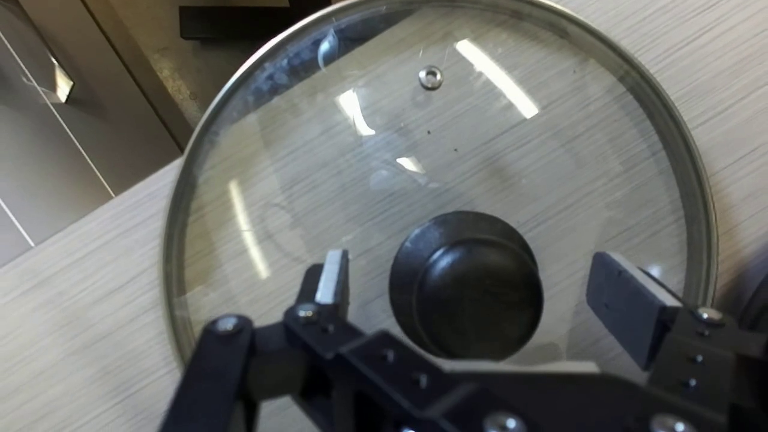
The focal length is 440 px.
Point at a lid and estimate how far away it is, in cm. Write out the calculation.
Pixel: (417, 110)
Edge pixels: (180, 172), (709, 192)
Span in pixels = sqrt((709 - 180)^2 + (192 - 172)^2) = 529 px
True span: about 23.9 cm
Depth = focal length * true span / span in pixels = 440 * 23.9 / 529 = 19.9 cm
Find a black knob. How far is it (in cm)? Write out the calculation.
Pixel: (465, 282)
Edge pixels: (389, 282), (541, 287)
Span in pixels = sqrt((541 - 389)^2 + (287 - 282)^2) = 152 px
True span: about 5.4 cm
Depth = focal length * true span / span in pixels = 440 * 5.4 / 152 = 15.6 cm
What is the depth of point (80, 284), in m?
0.20
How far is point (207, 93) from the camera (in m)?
1.11
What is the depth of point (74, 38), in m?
0.81
